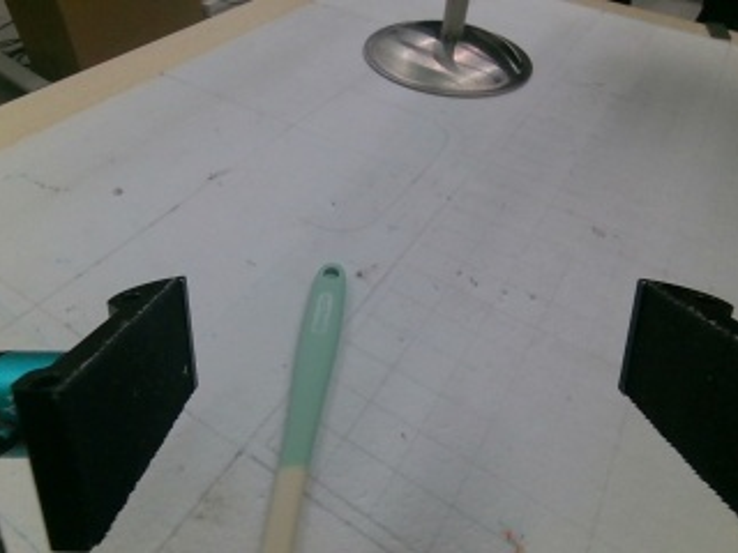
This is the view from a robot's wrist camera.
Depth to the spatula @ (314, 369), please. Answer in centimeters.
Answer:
approx. 21.9 centimeters
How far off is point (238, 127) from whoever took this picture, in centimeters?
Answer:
approx. 34.9 centimeters
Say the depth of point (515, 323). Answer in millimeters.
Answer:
approx. 247 millimeters
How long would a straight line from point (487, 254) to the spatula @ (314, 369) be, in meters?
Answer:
approx. 0.119 meters
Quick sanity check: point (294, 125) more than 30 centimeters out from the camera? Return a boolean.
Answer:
true
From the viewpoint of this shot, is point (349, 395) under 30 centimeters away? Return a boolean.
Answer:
true
